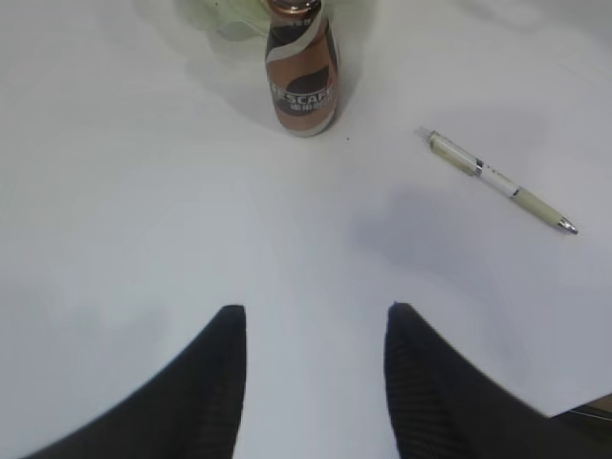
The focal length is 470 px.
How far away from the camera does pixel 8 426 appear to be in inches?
13.64

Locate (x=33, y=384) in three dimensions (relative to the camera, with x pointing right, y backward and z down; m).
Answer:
(-0.204, -0.355, 0.128)

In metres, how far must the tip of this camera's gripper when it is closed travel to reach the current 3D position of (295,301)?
0.247

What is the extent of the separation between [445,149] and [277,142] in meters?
0.143

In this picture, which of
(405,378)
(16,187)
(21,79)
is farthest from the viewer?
(21,79)

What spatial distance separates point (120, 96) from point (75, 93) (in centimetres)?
4.5

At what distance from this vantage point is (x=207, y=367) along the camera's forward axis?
0.086m

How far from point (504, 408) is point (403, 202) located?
0.319 metres

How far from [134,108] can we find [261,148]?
0.416ft

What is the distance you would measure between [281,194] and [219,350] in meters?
0.307

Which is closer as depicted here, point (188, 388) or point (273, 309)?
point (188, 388)

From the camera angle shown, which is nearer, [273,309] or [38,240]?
[273,309]

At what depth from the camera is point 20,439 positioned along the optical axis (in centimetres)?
34.3

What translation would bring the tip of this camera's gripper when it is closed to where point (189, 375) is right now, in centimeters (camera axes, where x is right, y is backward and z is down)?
(-2.3, 3.7, -0.3)

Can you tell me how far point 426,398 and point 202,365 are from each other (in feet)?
0.136

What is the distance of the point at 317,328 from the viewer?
14.02 inches

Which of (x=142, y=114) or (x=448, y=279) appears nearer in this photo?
(x=448, y=279)

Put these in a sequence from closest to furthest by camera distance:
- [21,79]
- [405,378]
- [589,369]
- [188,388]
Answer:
1. [188,388]
2. [405,378]
3. [589,369]
4. [21,79]

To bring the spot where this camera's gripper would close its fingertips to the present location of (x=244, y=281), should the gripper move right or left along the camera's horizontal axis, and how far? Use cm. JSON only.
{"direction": "left", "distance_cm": 5.2}

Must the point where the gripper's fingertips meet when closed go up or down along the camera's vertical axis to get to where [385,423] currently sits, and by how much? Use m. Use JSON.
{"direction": "down", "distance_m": 0.114}

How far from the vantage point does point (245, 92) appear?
43.3 centimetres

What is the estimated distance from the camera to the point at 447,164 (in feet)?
1.296

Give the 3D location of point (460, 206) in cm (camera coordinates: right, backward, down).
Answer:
(12.4, -38.2, -0.7)

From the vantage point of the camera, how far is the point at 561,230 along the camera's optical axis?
0.370 m

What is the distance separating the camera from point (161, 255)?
0.384 meters

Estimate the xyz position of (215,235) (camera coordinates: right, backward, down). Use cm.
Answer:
(-7.5, -38.7, 1.7)

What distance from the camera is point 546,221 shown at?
0.371 m
